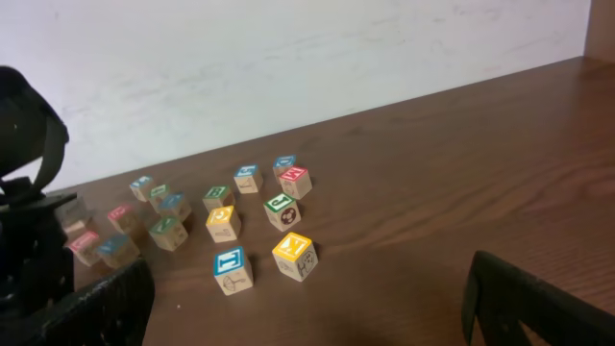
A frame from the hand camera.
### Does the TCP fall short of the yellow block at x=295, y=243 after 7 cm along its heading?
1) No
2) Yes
2)

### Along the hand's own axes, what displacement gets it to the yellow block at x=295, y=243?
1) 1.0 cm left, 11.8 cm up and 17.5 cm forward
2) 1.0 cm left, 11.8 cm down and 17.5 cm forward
2)

